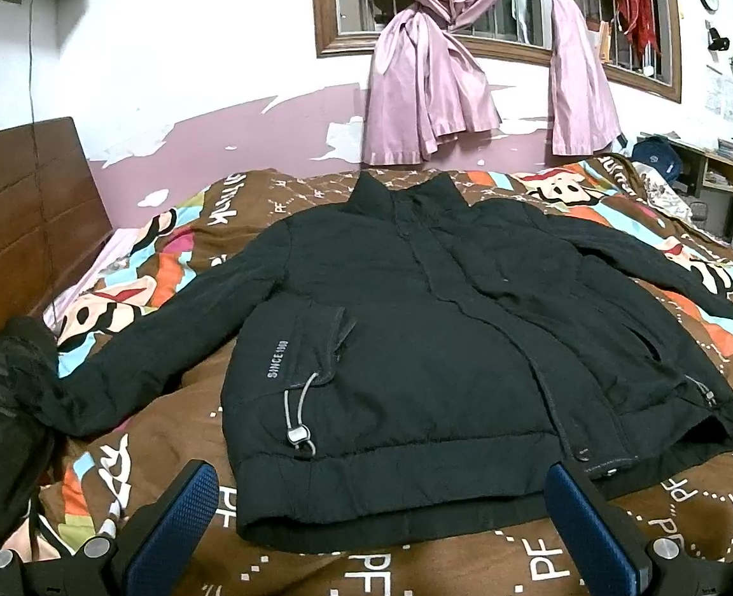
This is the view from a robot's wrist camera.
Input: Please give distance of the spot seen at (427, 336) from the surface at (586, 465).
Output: 15.0 cm
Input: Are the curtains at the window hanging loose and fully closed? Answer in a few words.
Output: No, they aren't.
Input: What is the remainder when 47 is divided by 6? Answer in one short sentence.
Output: The remainder is 5.
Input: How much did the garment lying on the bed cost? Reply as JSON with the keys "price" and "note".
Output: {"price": null, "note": "The photo can't show what it cost."}
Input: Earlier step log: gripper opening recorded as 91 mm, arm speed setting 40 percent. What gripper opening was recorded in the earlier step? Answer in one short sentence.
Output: The recorded gripper opening was 91 mm.
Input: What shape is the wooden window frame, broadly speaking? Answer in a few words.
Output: Roughly rectangular.
